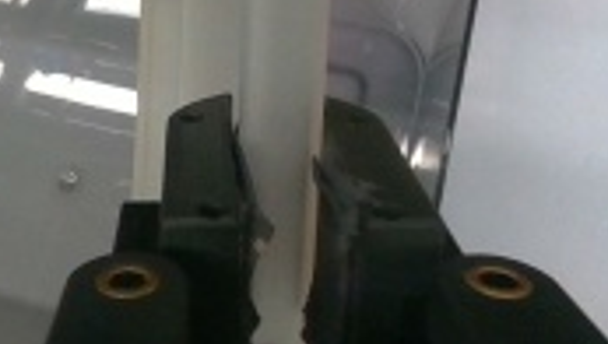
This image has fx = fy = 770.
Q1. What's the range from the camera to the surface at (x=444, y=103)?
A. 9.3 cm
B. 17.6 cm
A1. B

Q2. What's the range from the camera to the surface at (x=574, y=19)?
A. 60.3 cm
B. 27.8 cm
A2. B

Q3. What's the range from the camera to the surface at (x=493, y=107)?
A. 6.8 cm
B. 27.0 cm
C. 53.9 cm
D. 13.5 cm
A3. B

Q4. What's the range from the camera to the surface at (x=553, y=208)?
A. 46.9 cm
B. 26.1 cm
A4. B

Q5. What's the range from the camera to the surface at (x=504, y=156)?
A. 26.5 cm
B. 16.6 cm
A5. A

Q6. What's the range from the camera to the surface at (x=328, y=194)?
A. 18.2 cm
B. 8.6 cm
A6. B

